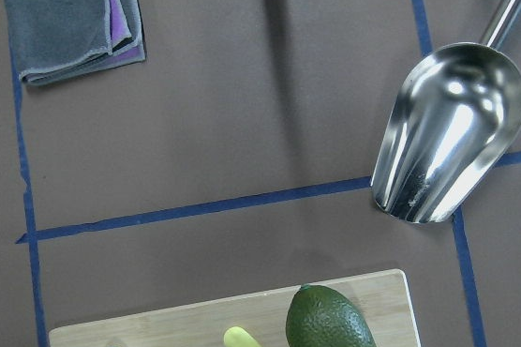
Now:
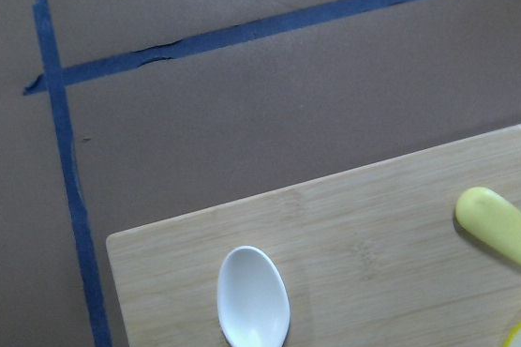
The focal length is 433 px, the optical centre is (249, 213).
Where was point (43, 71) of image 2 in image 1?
[26, 231]
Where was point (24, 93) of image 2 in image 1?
[15, 242]
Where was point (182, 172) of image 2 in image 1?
[94, 296]
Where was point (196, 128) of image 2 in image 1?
[103, 272]
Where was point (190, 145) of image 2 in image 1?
[100, 281]
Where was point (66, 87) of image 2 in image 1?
[38, 241]
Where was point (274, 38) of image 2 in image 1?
[149, 225]
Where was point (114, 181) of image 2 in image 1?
[59, 297]
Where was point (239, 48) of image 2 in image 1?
[130, 229]
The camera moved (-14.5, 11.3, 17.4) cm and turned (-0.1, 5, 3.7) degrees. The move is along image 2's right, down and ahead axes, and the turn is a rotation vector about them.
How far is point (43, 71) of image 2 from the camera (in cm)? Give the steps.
In image 1: (26, 231)
Lens distortion: small
Without the rotation = (26, 231) rotated by (0.1, -5, -3.7) degrees = (-22, 247)
Shift in y = 247 − 71 = 176 px
Pixels from centre = 247 − 213 = 34 px
Depth = (focal length × move down − pixels from centre × move ahead) / shift = (433 × 11.3 − 34 × 17.4) / 176 = (4892.9 − 591.6) / 176 = 4301.3 / 176 = 24.4 cm
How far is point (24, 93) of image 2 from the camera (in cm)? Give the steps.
In image 1: (15, 242)
Lens distortion: small
Without the rotation = (15, 242) rotated by (0.1, -5, -3.7) degrees = (-34, 260)
Shift in y = 260 − 93 = 167 px
Pixels from centre = 260 − 213 = 47 px
Depth = (focal length × move down − pixels from centre × move ahead) / shift = (433 × 11.3 − 47 × 17.4) / 167 = (4892.9 − 817.8) / 167 = 4075.1 / 167 = 24.4 cm
